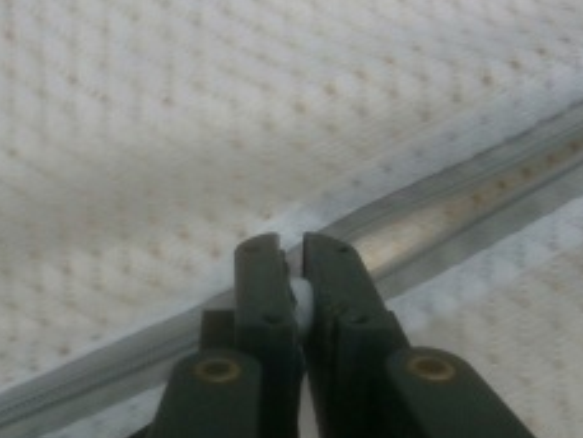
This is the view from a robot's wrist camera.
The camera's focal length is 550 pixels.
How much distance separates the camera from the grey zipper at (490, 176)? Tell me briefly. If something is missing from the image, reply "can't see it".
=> Somewhere near 120 millimetres.
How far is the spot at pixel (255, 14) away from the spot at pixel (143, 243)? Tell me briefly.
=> 63 millimetres
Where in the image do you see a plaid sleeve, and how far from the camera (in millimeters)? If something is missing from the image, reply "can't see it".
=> can't see it
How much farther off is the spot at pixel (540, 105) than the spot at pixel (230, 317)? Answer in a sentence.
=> The spot at pixel (540, 105) is 51 millimetres farther back.
